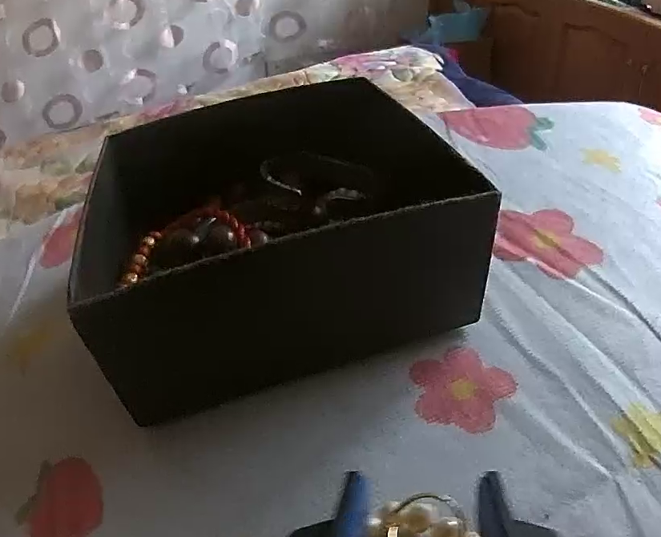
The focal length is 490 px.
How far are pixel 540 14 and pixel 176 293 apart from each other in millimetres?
1757

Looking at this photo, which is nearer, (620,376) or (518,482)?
(518,482)

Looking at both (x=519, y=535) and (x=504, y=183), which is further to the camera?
(x=504, y=183)

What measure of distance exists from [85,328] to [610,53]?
1589mm

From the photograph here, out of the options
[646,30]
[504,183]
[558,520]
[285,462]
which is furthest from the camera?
[646,30]

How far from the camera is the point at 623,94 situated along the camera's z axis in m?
1.245

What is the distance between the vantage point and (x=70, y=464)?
0.475 feet

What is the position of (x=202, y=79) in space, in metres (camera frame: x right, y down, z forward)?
(-0.532, -0.766, 1.844)

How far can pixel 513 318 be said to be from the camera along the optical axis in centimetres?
17.7

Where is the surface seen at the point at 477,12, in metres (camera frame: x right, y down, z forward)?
(0.495, -1.000, 1.644)

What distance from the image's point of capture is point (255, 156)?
0.232m

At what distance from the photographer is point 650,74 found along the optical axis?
1.128 m

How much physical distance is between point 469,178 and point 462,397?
71 millimetres

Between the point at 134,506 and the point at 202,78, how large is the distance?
1956mm

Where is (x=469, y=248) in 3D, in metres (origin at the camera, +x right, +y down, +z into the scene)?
(0.042, -0.007, 0.148)

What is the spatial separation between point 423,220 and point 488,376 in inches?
2.37

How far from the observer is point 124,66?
166.9cm

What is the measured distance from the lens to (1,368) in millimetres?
184

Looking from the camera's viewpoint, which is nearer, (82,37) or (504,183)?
(504,183)

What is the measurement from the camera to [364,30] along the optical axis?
6.372 feet

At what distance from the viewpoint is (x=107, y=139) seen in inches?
8.06

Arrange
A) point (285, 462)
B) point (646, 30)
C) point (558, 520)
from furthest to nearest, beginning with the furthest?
point (646, 30), point (285, 462), point (558, 520)

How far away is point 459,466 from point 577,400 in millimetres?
49
